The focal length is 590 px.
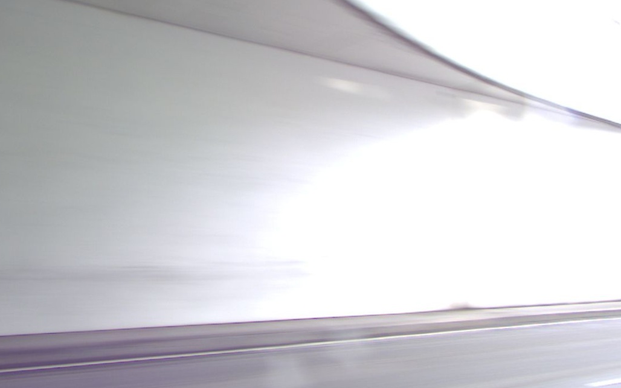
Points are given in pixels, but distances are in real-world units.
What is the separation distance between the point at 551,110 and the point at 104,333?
13.2 m

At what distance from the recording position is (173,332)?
8.06 meters

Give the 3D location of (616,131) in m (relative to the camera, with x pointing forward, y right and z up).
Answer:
(18.52, 8.71, 1.65)

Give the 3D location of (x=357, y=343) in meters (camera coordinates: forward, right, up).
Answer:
(8.16, 0.62, -1.98)

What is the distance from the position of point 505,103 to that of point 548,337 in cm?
732

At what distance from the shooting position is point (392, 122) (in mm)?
12902

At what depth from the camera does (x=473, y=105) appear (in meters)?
14.5

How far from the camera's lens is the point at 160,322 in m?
8.11

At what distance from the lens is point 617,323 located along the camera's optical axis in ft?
38.4

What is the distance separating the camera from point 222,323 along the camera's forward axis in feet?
28.2

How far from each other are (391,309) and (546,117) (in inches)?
322

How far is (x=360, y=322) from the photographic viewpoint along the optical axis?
10.1 m

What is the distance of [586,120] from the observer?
17.5 m

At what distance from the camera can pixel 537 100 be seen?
16.1m

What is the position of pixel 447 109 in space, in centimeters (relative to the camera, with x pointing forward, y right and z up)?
(1393, 298, 178)
